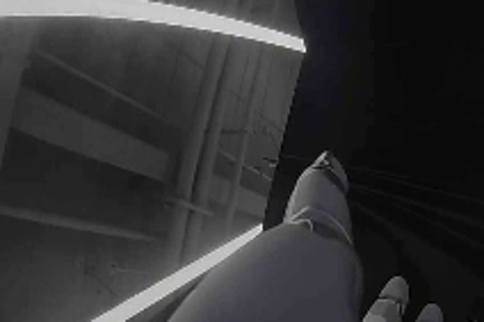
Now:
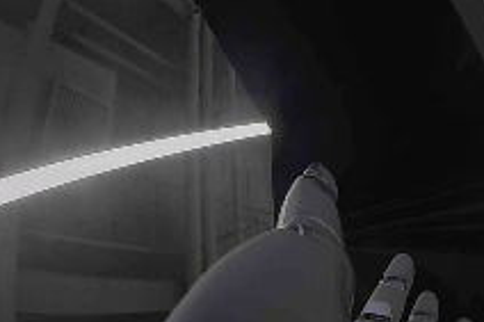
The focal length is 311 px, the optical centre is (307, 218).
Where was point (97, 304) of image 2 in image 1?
[89, 147]
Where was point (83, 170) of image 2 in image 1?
[110, 10]
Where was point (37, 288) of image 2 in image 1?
[35, 111]
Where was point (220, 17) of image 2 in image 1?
out of view
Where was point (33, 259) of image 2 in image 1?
[38, 80]
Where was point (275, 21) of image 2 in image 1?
out of view
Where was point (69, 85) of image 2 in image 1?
out of view
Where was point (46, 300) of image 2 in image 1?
[42, 125]
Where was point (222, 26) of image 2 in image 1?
out of view
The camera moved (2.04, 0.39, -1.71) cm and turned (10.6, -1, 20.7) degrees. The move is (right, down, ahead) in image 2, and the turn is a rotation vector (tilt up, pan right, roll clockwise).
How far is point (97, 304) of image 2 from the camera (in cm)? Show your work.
Same point in image 1: (89, 147)
Lens distortion: too large to triangulate
Depth ≈ 175.0 cm
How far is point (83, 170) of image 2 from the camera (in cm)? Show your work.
Same point in image 1: (110, 10)
Lens distortion: too large to triangulate
Depth ≈ 132.9 cm
